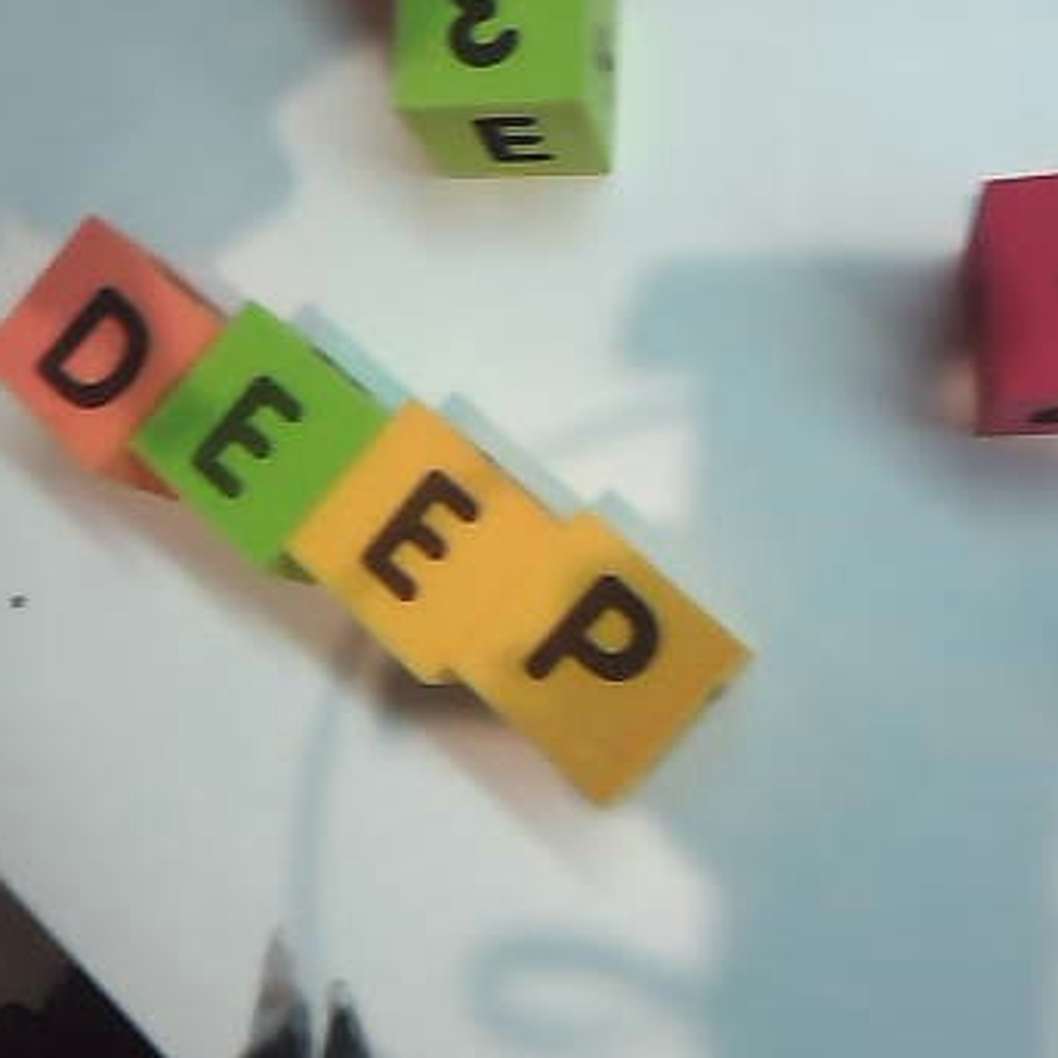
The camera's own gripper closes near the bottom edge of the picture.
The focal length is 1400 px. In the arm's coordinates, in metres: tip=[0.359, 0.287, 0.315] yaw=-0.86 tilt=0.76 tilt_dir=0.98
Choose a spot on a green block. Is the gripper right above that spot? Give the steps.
Green block: pixel (504, 75)
Spot straight below the gripper: (686, 823)
Error right in the picture ≈ -0.038 m
Error up in the picture ≈ 0.183 m
Picture right, in the arm's axes = (cos(yaw), sin(yaw)) = (cos(-0.86), sin(-0.86)) = (0.652, -0.758)
Picture up, in the arm's axes = (-sin(yaw), cos(yaw)) = (0.758, 0.652)
Move = error right · picture right + error up · picture up = -0.038 · (0.652, -0.758) + 0.183 · (0.758, 0.652) = (0.114, 0.148) m
Goal = tip + move = (0.359, 0.287) + (0.114, 0.148) = (0.473, 0.435) m
Length of the move = √(0.114² + 0.148²) = 0.187 m
Lined up (within 0.02 m)? 0.187 ≥ 0.02, so no
